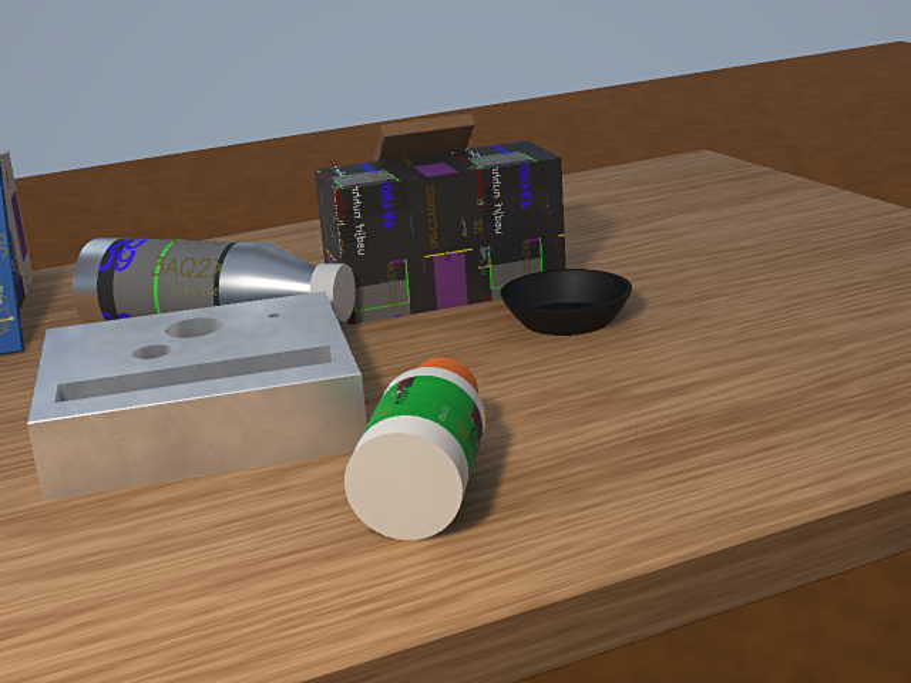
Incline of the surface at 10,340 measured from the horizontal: 68°
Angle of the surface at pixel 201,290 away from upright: 16°
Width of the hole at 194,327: 0.03 metres
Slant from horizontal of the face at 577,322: 57°
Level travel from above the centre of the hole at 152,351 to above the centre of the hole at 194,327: 0.03 metres
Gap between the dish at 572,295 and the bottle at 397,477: 0.11 metres
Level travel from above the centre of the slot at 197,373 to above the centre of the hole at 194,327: 0.06 metres
